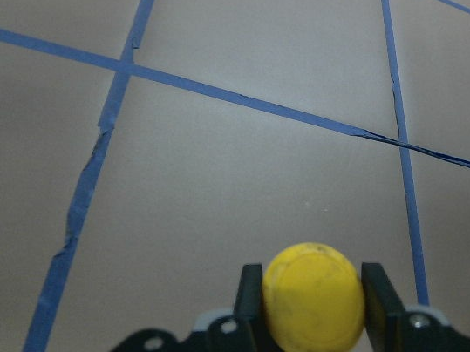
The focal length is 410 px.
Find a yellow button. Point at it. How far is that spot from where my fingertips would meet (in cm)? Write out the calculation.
Where the fingertips would meet: pixel (310, 288), depth: about 16.0 cm
Yellow button: pixel (312, 288), depth: about 13.4 cm
Forward = object depth - fingertip depth = 13.4 - 16.0 = -2.6 cm
Right of the fingertips: about -0.1 cm
Down from the fingertips: about -0.9 cm
Distance = sqrt(forward^2 + right^2 + down^2) = sqrt((-2.6)^2 + (-0.1)^2 + (-0.9)^2) = 2.8 cm
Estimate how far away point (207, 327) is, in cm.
11.3
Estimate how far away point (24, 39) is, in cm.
26.9
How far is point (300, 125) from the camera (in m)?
0.326
